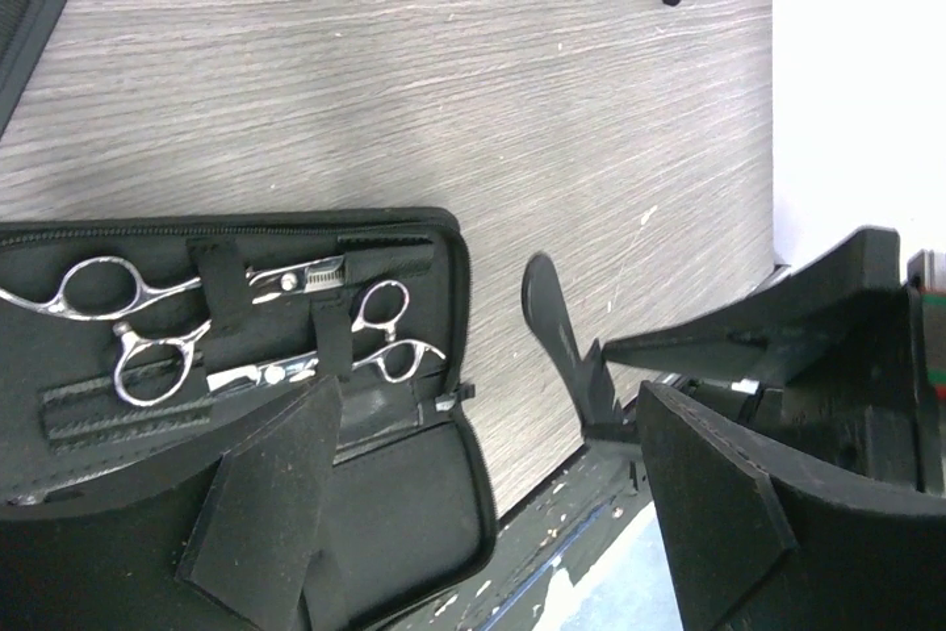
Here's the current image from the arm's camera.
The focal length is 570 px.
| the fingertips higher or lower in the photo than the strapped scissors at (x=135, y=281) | lower |
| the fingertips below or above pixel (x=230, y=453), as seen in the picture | above |
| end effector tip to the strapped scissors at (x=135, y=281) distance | 5.7 inches |
